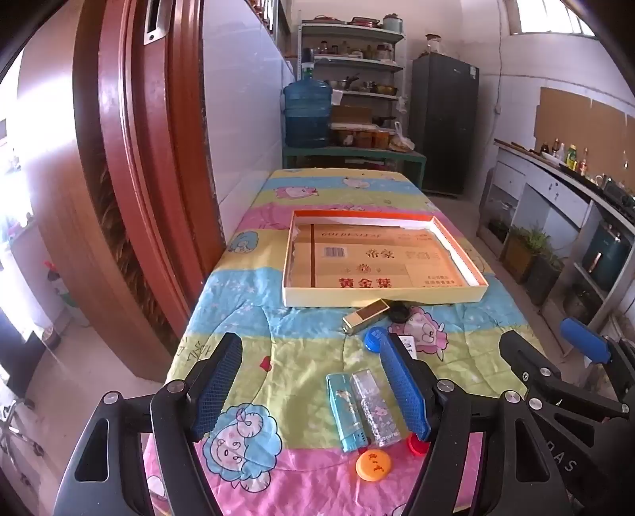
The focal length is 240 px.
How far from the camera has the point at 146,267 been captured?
1.177ft

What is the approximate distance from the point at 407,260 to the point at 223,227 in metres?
0.328

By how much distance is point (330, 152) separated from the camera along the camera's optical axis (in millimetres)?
1192

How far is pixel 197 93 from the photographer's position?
251 mm

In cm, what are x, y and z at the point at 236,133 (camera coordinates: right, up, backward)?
(-16.4, 29.8, -44.8)

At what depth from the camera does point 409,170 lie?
2262 millimetres

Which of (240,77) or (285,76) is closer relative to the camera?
(240,77)

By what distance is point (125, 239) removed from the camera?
34.6cm

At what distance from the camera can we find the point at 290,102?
1.051 meters

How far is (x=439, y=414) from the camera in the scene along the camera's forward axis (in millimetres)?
62

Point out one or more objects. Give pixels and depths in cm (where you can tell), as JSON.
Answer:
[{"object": "pastel cartoon cloth", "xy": [246, 317], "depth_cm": 29.6}, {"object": "gold lighter", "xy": [364, 316], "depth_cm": 28.0}, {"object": "shallow cream box lid", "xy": [381, 293], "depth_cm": 29.5}, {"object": "water jug", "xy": [308, 112]}, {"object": "black cap", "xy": [398, 313], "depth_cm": 29.1}, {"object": "blue cap", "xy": [376, 338]}]

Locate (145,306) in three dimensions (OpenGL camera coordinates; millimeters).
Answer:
(-364, -75, -440)

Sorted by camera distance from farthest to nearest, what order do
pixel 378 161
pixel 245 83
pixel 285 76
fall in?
pixel 378 161 → pixel 285 76 → pixel 245 83

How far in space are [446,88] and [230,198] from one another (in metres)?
2.289

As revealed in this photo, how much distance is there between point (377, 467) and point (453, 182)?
261.9 centimetres

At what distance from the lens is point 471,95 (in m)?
1.481

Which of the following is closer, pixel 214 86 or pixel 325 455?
pixel 325 455

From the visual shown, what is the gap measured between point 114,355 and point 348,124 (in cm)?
162.8
